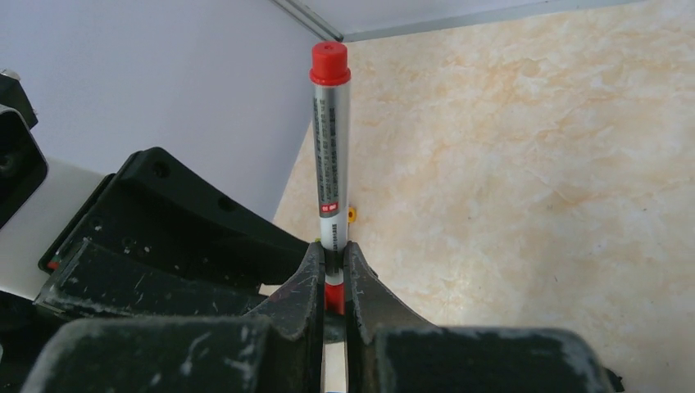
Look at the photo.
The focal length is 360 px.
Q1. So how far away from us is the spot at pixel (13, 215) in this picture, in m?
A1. 0.136

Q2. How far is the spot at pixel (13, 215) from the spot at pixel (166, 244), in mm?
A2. 56

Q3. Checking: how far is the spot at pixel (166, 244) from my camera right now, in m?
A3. 0.164

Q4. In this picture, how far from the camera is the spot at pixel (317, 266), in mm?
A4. 108

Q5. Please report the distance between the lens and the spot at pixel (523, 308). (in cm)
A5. 41.1

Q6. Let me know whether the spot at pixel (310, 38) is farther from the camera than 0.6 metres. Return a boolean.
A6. True

